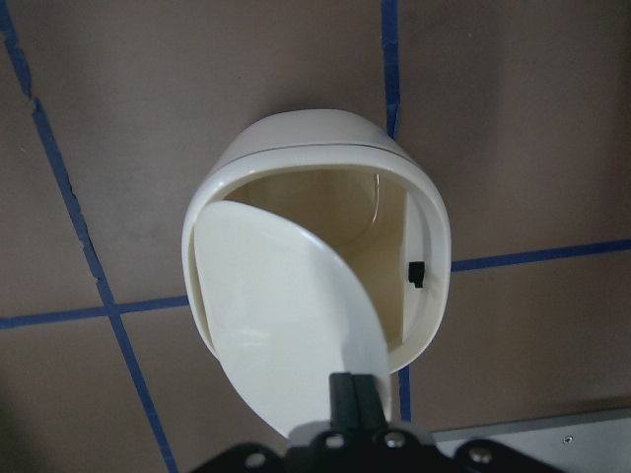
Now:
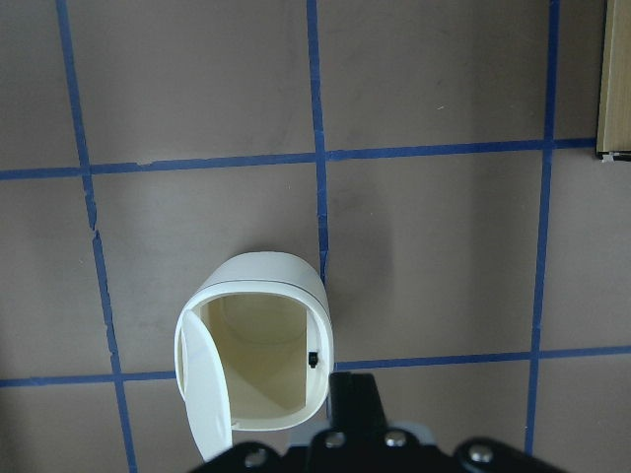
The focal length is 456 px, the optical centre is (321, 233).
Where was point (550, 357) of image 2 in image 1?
out of view
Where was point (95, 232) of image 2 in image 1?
[33, 100]
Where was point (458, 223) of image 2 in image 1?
[607, 41]
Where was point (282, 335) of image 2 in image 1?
[334, 236]
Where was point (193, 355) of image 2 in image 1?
[216, 282]
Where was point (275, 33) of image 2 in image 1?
out of view
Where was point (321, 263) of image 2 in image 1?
[389, 124]
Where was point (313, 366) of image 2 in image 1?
[419, 284]
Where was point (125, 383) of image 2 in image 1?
[123, 317]
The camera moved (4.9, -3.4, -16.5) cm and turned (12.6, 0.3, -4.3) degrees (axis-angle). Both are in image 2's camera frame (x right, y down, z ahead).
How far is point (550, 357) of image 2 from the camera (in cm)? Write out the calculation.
Match in image 1: out of view, so can't triangulate
Estimated depth ~ 52.3 cm
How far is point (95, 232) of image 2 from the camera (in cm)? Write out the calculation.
Match in image 1: (33, 100)
Lens distortion: small
Corrected for the turn = (33, 100) rotated by (-12.6, -0.3, 4.3) degrees = (49, 183)
Shift in y = 183 - 232 = -49 px
Pixels from centre = 183 - 233 = -50 px
Depth = (focal length * move down - pixels from centre * move ahead) / shift = (456 * (-3.4) - (-50) * (-16.5)) / (-49) = (-1550.4 - 825) / (-49) = -2375.4 / (-49) = 48.5 cm
